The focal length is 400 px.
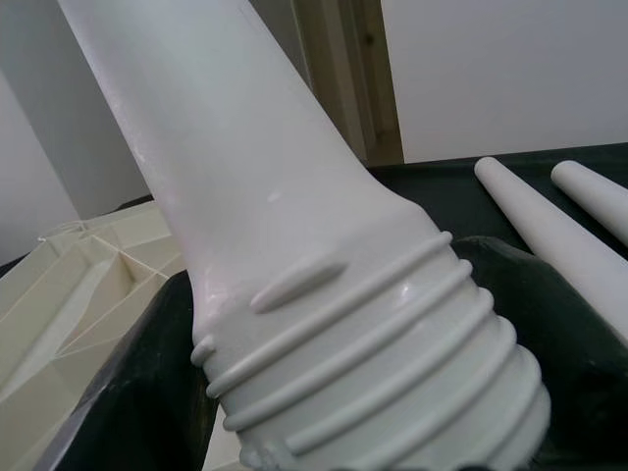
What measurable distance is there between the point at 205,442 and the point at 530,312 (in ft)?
0.194

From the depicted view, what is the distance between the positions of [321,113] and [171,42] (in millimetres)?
29

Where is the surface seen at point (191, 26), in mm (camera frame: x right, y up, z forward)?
(-22, 37, 71)

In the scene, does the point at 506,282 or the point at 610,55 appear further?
the point at 610,55

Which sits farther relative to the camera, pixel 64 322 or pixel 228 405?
pixel 64 322

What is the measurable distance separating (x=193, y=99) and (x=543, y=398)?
74 millimetres

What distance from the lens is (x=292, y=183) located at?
6.3cm

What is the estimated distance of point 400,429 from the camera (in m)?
0.055

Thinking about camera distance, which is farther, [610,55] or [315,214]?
[610,55]

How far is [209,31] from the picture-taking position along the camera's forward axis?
0.233 feet

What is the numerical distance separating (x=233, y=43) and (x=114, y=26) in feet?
0.074

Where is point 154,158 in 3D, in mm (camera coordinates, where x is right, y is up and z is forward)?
(-28, 13, 69)

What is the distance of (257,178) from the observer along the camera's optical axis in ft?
0.208

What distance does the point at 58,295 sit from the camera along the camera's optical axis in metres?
0.369

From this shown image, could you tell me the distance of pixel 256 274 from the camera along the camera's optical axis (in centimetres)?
5.9

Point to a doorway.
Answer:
[358,78]

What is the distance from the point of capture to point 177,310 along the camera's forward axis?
0.068 metres

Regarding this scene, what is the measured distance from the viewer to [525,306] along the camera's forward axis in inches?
2.58
